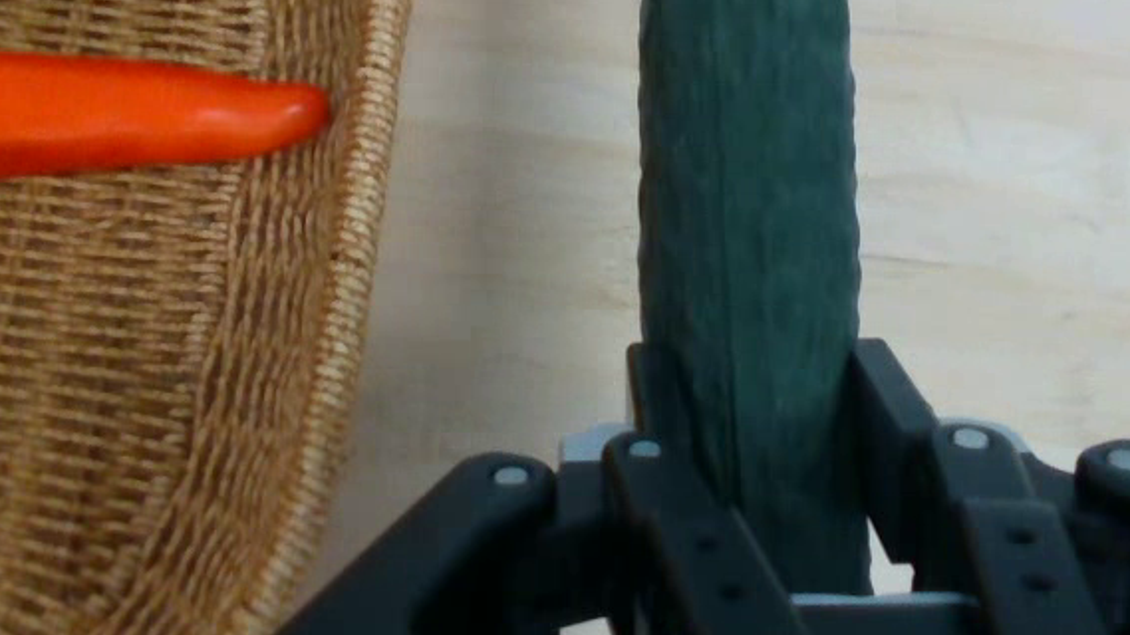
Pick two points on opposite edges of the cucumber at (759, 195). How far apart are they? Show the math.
Real size: about 3.3 cm
Endpoints: (640, 199), (854, 193)
Apparent size = sqrt((854 - 640)^2 + (199 - 193)^2) = 214 px
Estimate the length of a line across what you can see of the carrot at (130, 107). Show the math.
Real size: about 2.8 cm
Endpoints: (130, 60), (130, 167)
Apparent size = 167 - 60 = 107 px
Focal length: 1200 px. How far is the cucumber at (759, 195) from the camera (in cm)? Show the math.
Distance from the camera = focal length * real size / apparent size = 1200 * 3.3 / 214 = 18.5 cm
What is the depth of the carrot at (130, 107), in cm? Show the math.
Distance from the camera = focal length * real size / apparent size = 1200 * 2.8 / 107 = 31.4 cm
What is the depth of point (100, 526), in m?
0.302
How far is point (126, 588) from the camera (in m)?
0.299
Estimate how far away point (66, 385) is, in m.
0.312
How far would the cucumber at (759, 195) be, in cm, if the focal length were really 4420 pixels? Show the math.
Distance from the camera = focal length * real size / apparent size = 4420 * 3.3 / 214 = 68.2 cm
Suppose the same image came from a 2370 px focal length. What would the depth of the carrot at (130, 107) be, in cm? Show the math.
Distance from the camera = focal length * real size / apparent size = 2370 * 2.8 / 107 = 62.0 cm
